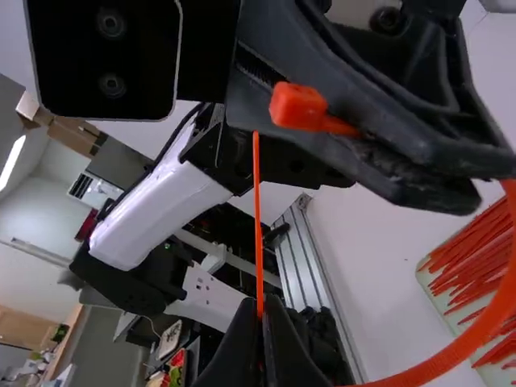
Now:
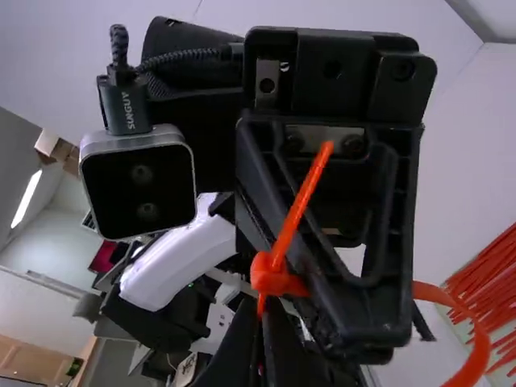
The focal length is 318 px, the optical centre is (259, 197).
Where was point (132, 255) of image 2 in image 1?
[103, 212]
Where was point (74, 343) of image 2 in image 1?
[60, 310]
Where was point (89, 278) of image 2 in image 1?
[75, 247]
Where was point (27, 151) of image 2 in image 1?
[9, 114]
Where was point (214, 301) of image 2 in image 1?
[191, 264]
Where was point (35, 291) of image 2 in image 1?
[19, 258]
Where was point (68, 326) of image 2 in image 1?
[53, 293]
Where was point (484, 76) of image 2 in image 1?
[485, 46]
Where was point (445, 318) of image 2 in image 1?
[425, 289]
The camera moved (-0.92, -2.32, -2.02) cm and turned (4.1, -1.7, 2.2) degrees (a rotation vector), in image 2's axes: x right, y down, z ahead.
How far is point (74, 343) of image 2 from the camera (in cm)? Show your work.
Match in image 1: (60, 310)
Lens distortion: small
With the camera's turn undone = (60, 310) rotated by (-4.1, 1.7, -2.2) degrees = (72, 342)
Disparity in x = 72 − 74 = -2 px, too small to triangulate
Depth by eye ≈ 343.8 cm
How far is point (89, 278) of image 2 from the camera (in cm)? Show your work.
Match in image 1: (75, 247)
Lens distortion: small
With the camera's turn undone = (75, 247) rotated by (-4.1, 1.7, -2.2) degrees = (87, 276)
Disparity in x = 87 − 89 = -2 px, too small to triangulate
Depth by eye ≈ 456.1 cm
